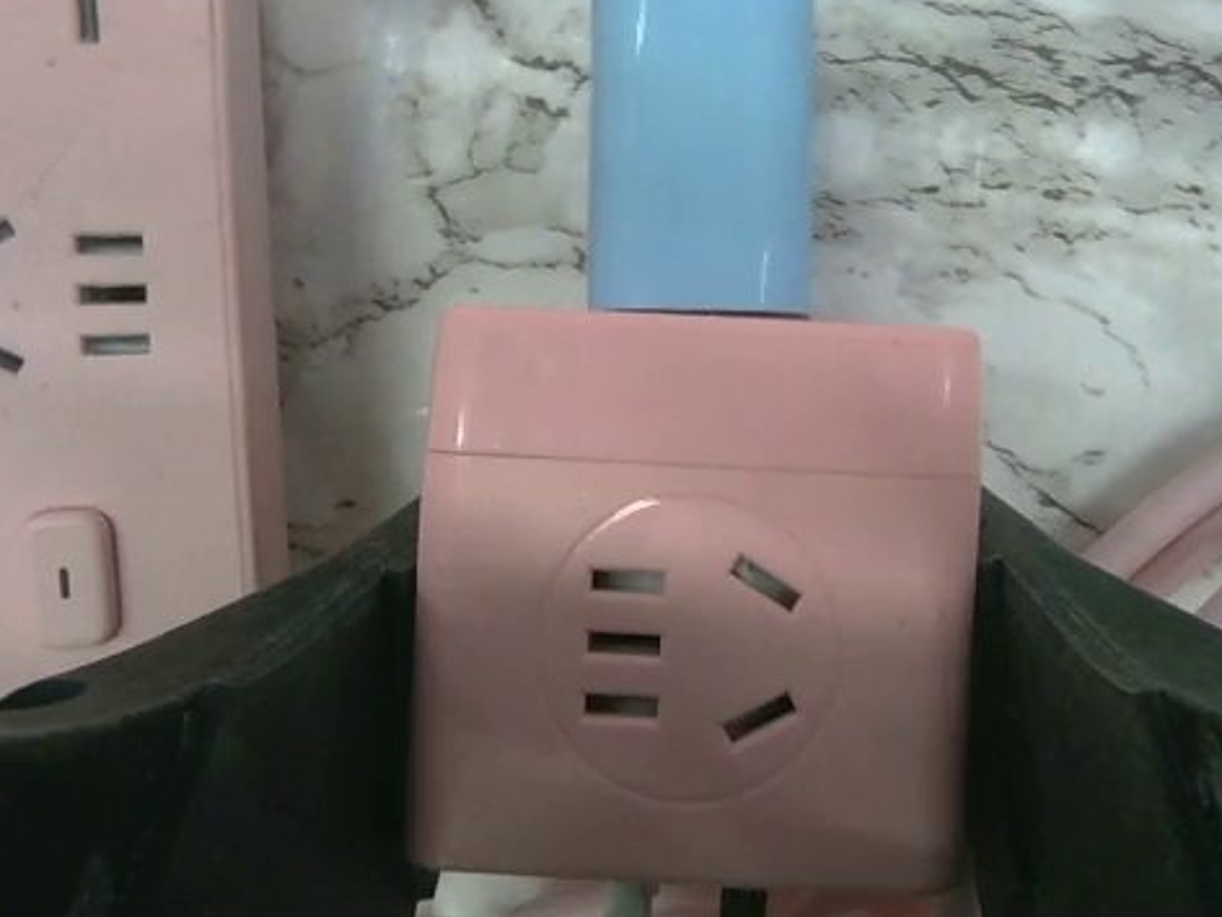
width of the pink cube socket @ (695, 612)? Report lengths in cm. Answer in JSON.
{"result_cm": 5.6}
depth from camera for the pink cube socket @ (695, 612)
Report lengths in cm. Answer in JSON.
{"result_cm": 10.2}
